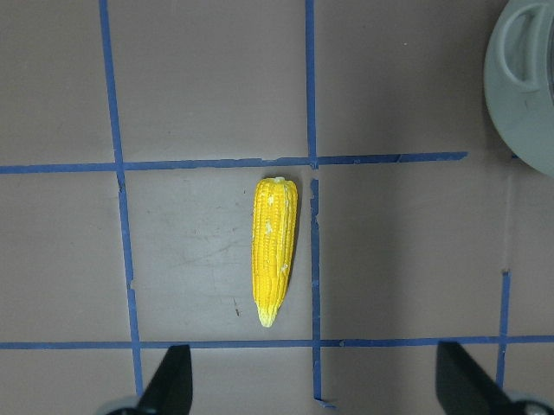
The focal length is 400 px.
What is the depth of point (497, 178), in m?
0.480
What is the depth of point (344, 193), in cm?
48.8
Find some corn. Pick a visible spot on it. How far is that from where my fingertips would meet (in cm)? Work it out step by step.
Where the fingertips would meet: at (310, 353), depth ~ 16.0 cm
Corn: at (275, 198), depth ~ 44.3 cm
Forward = object depth - fingertip depth = 44.3 - 16.0 = 28.3 cm
Right of the fingertips ~ -1.6 cm
Down from the fingertips ~ -6.9 cm
Distance = sqrt(forward**2 + right**2 + down**2) = sqrt(28.3**2 + (-1.6)**2 + (-6.9)**2) = 29.2 cm
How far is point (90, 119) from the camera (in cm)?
48.2
